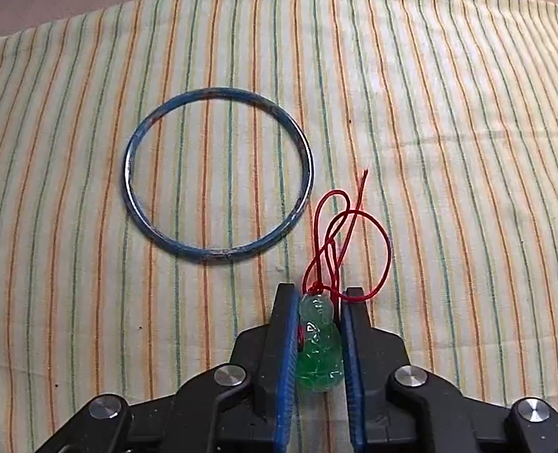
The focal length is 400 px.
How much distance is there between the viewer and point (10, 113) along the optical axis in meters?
0.146

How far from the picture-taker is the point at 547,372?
12.4 cm

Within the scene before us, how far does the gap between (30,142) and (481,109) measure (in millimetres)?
198

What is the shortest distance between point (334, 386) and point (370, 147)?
9.0 cm

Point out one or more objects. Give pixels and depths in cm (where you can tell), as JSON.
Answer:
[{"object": "striped cloth", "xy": [512, 176], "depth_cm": 15.1}, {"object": "green glass pendant", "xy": [319, 346]}]

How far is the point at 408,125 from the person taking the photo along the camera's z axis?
15.6 centimetres

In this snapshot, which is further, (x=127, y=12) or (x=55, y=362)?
(x=127, y=12)

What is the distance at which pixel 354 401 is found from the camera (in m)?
0.076

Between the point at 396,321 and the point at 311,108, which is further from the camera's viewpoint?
the point at 311,108

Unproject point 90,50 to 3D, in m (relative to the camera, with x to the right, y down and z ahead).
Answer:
(-0.089, -0.078, 0.158)

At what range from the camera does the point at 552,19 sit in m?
0.194

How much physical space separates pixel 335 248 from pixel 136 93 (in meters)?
0.101

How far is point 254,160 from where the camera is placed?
14.7cm

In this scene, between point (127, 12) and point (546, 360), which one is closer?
point (546, 360)

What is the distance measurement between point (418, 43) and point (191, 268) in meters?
0.145

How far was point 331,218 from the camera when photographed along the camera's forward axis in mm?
141

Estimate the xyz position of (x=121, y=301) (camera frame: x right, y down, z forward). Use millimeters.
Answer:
(-53, 25, 127)

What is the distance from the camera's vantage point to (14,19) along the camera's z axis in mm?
165
